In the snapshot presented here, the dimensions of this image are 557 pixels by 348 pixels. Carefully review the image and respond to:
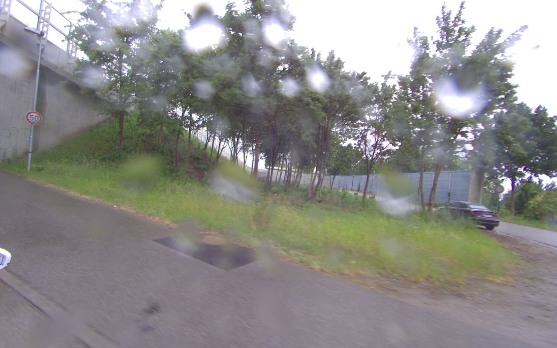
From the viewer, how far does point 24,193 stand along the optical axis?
8497 millimetres

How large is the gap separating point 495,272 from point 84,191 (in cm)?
1171

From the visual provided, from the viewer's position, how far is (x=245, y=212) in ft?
25.8

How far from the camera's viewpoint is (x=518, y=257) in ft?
29.1

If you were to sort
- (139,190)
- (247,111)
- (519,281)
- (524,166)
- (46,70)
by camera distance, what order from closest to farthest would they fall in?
1. (519,281)
2. (247,111)
3. (139,190)
4. (46,70)
5. (524,166)

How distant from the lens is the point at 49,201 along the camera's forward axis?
772cm

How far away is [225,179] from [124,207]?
57.8 feet

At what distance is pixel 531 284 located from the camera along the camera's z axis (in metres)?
5.86

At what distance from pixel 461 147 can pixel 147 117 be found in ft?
56.2

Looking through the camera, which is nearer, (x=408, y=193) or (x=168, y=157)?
(x=168, y=157)

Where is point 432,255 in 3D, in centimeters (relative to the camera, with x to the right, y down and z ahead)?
(339, 158, 637)

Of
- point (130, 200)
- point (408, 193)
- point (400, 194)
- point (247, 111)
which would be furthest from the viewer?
point (400, 194)

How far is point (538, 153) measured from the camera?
80.4ft

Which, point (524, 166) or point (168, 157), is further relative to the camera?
point (524, 166)

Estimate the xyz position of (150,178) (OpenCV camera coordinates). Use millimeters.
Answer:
(-6818, -186, 15091)

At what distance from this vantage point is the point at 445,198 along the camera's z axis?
34.7 m

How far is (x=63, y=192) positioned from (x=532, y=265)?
14.4 m

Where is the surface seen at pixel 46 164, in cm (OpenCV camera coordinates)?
(-1314, -94, 1614)

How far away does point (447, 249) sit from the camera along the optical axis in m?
6.31

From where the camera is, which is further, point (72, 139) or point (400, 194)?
point (400, 194)

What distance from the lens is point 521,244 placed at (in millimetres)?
11778

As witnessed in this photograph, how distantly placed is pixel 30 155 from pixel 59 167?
734 cm

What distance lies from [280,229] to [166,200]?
4.25 m
